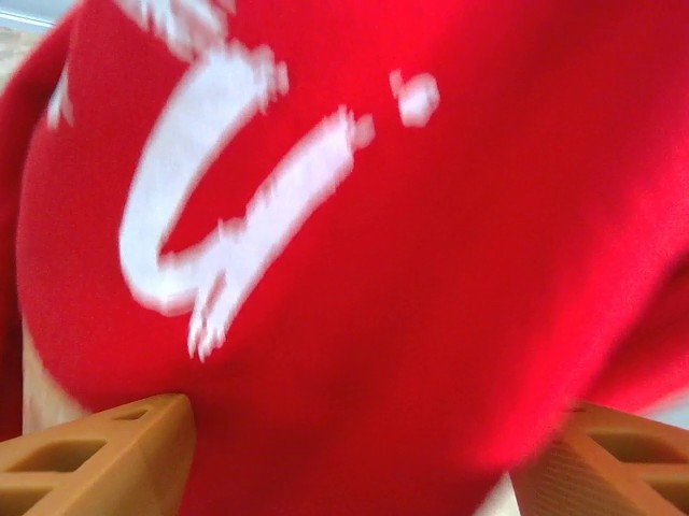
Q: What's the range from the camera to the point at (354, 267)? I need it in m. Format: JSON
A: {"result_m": 0.074}
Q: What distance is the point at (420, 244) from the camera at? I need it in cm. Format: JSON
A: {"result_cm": 7.1}
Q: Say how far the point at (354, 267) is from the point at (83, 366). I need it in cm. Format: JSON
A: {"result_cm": 6.6}
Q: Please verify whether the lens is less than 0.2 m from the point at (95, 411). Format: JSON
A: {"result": true}
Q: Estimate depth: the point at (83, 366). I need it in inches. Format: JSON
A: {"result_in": 3.6}
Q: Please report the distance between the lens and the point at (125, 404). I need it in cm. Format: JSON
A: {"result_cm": 9.0}
